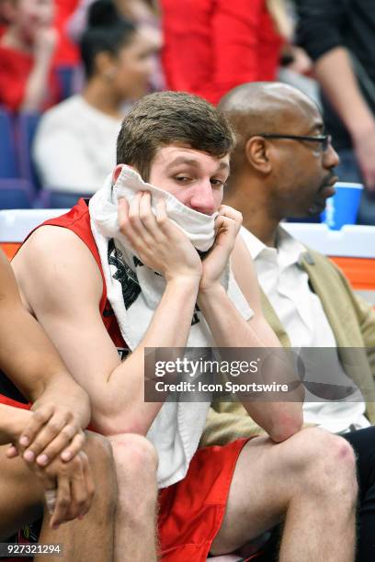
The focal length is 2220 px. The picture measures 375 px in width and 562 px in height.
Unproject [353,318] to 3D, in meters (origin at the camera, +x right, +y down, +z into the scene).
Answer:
(0.53, 0.12, 7.07)

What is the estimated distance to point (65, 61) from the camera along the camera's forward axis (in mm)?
12789

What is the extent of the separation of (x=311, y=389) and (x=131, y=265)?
4.59ft

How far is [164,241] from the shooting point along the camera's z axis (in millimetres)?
5172

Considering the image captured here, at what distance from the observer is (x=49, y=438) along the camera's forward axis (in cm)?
440

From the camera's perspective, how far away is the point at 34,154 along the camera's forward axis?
33.6 ft

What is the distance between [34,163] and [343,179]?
5.47ft

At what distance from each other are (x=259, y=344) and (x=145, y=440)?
2.20 ft

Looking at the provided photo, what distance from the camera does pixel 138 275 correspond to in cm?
533

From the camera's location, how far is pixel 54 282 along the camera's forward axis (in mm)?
5004

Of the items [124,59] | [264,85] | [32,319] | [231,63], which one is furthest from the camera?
[124,59]

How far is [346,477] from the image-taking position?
16.9ft

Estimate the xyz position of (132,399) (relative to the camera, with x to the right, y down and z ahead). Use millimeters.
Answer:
(-120, 260, 4852)

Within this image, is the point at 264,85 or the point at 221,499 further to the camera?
the point at 264,85

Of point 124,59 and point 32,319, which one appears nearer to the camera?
point 32,319

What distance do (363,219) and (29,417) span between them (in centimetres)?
454

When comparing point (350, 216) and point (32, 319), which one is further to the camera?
point (350, 216)

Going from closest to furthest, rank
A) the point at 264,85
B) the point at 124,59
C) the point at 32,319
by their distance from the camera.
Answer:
the point at 32,319 < the point at 264,85 < the point at 124,59

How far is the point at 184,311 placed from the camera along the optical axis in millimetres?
5020

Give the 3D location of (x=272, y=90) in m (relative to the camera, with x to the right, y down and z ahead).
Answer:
(0.28, -0.62, 7.20)

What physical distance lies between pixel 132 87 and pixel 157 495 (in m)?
6.35

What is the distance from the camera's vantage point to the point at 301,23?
900 cm

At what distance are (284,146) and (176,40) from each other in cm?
223
